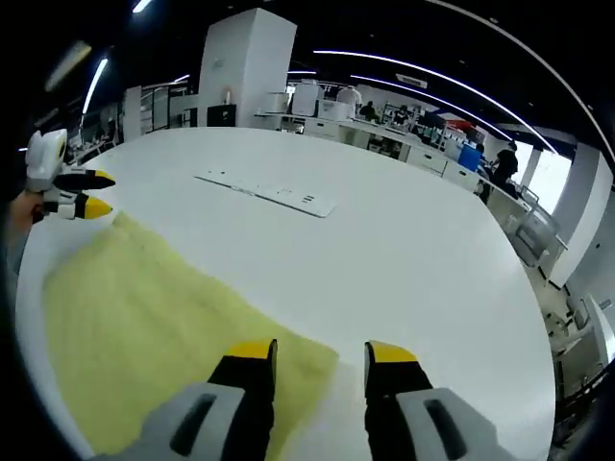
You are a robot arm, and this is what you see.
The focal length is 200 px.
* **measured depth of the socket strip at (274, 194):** 316 millimeters
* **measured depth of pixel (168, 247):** 189 millimeters
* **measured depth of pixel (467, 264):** 248 millimeters
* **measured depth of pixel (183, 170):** 372 millimeters
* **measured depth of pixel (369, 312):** 173 millimeters
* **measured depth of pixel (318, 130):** 1948 millimeters
